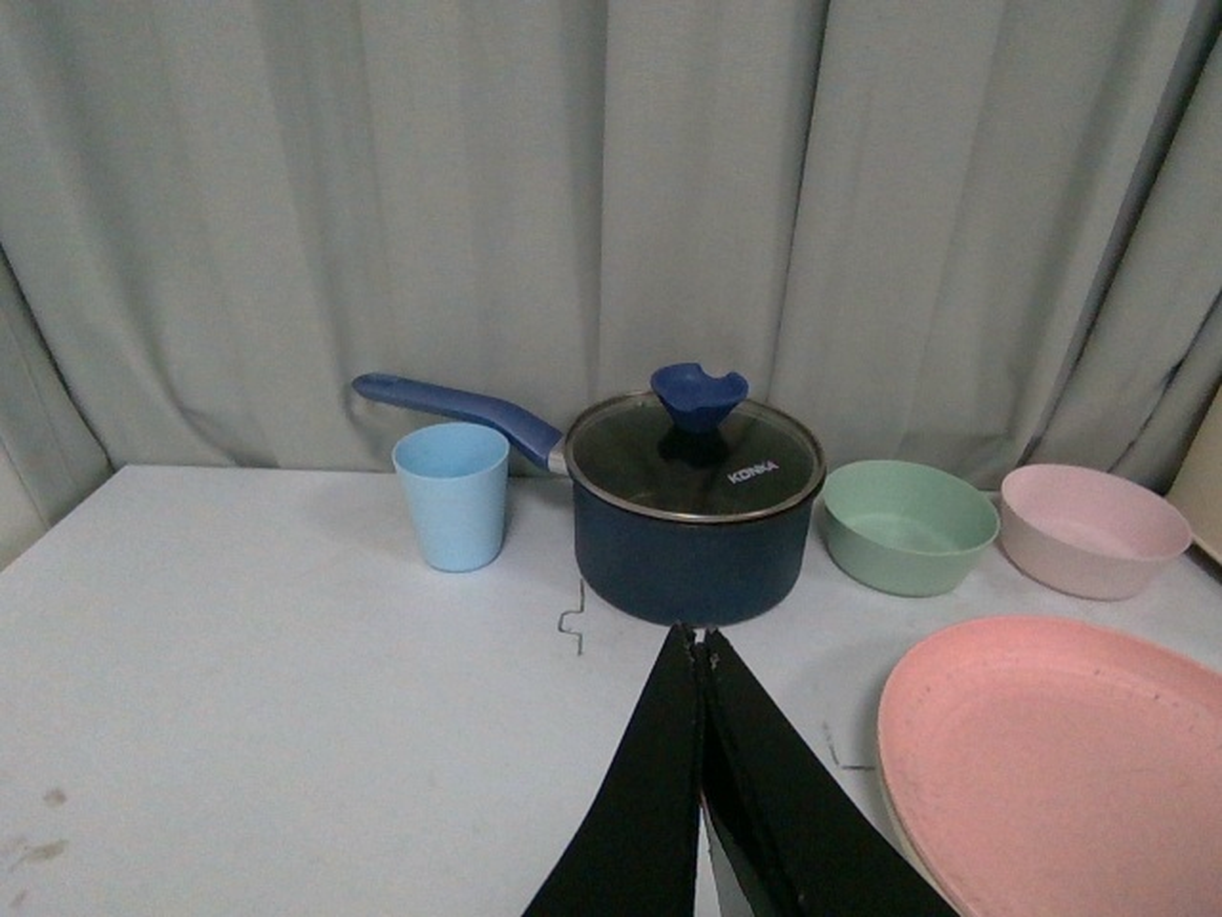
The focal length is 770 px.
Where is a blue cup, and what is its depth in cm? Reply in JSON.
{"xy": [464, 491], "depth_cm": 49.4}
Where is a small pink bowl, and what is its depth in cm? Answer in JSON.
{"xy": [1083, 554], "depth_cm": 49.9}
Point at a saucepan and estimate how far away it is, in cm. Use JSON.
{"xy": [722, 543], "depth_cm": 44.6}
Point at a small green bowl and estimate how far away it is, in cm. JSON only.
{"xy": [909, 526], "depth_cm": 58.4}
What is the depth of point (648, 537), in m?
0.452
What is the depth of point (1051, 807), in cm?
37.1
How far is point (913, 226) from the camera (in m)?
0.492
